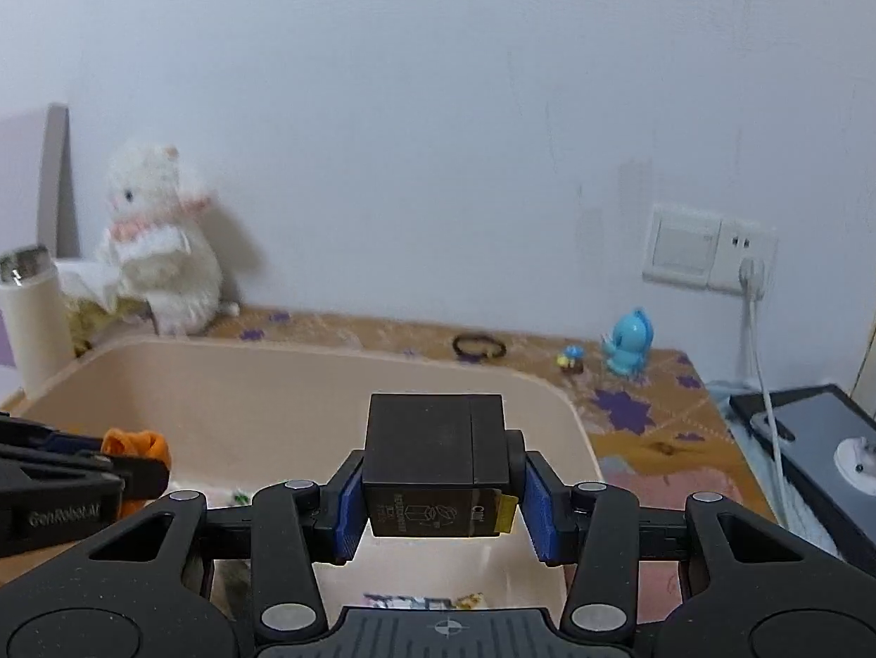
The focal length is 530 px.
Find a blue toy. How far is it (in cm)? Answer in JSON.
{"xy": [629, 341], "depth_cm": 54.2}
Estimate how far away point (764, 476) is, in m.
0.484
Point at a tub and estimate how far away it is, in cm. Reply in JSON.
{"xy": [282, 361], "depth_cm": 30.8}
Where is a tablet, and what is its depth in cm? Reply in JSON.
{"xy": [809, 435], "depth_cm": 51.5}
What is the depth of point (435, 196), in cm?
57.9
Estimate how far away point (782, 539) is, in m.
0.070
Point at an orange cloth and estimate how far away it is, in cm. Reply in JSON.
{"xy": [134, 447], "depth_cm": 20.1}
